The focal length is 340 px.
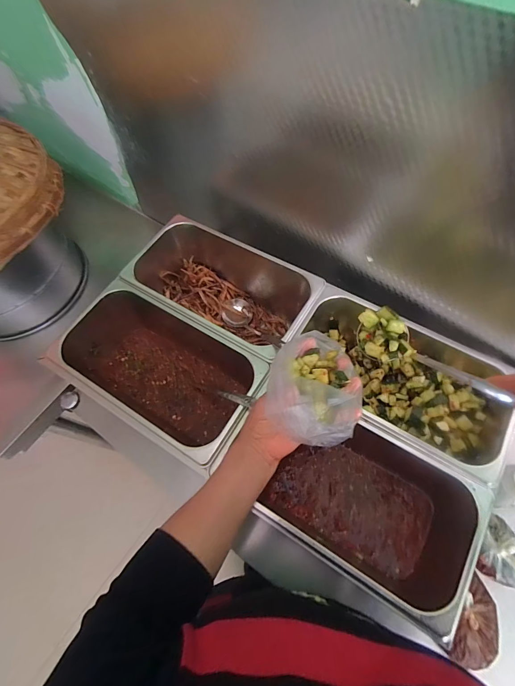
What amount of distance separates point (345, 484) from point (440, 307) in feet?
1.060

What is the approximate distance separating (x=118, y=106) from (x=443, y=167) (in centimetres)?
58.5

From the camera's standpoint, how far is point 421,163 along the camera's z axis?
0.592 m

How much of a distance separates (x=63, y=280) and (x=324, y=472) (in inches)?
25.86

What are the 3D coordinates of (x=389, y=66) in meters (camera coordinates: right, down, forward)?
(0.205, -0.431, 0.524)

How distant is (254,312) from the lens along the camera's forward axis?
69.6 cm

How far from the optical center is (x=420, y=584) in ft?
1.508

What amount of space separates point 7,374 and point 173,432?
45.8cm

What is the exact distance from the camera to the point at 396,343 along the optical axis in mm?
409

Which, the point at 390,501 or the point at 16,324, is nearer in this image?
the point at 390,501

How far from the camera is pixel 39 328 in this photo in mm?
712

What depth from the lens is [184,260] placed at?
694 millimetres

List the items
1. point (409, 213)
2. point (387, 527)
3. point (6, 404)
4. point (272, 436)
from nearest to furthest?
point (272, 436) < point (387, 527) < point (409, 213) < point (6, 404)

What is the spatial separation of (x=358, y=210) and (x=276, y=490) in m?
0.535

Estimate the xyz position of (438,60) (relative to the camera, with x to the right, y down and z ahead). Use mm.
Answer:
(269, -419, 500)

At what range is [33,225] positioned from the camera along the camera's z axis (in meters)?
0.550

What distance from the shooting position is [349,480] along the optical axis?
1.681 ft

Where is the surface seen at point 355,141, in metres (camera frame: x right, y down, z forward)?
(0.175, -0.359, 0.600)

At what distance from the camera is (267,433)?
0.412 metres

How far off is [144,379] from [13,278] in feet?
1.069

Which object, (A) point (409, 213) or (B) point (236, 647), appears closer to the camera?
(B) point (236, 647)

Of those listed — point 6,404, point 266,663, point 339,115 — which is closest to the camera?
point 266,663

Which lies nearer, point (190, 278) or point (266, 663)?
point (266, 663)
